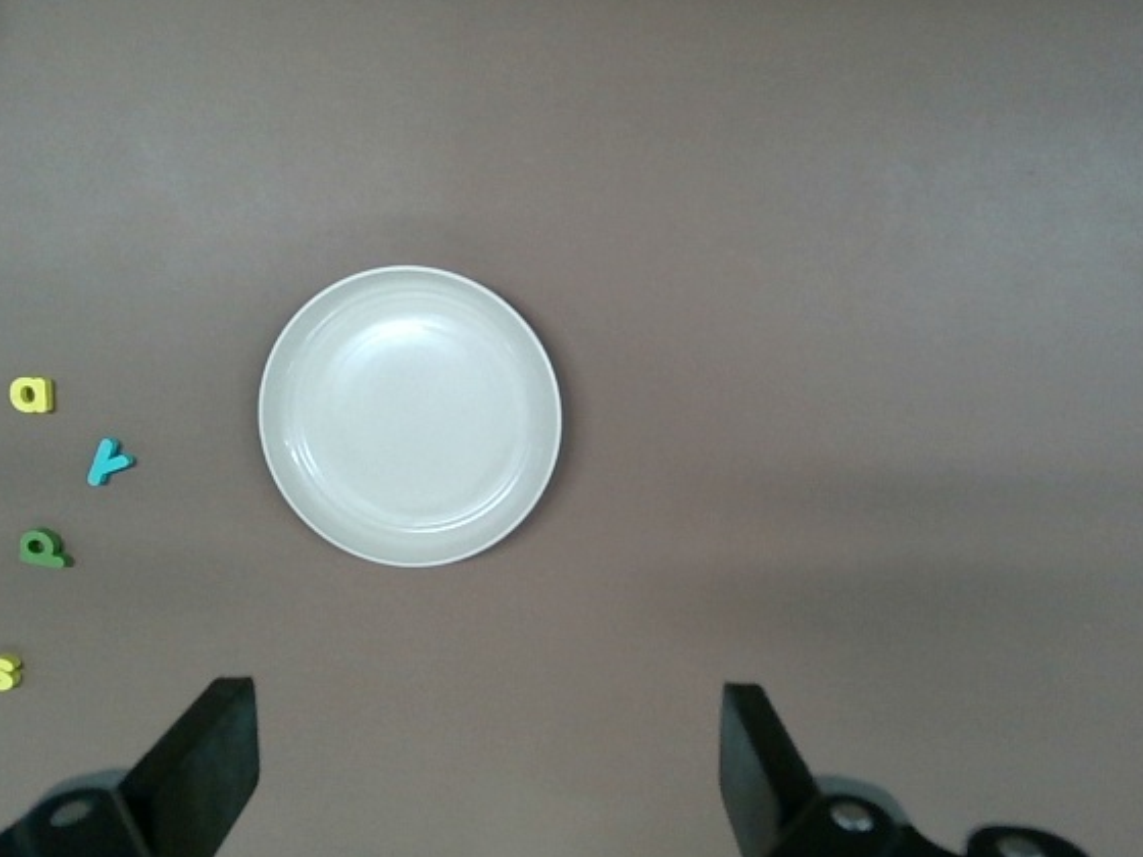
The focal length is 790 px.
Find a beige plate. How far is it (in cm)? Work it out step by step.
Pixel: (411, 415)
Edge pixels: (258, 416), (562, 416)
Apparent size = 562 − 258 = 304 px
Actual size ≈ 19.9 cm
Distance from the camera = focal length × actual size ÷ apparent size = 790 × 19.9 ÷ 304 = 51.7 cm
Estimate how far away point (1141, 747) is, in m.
0.556
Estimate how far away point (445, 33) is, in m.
0.502
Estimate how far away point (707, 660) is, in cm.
55.6
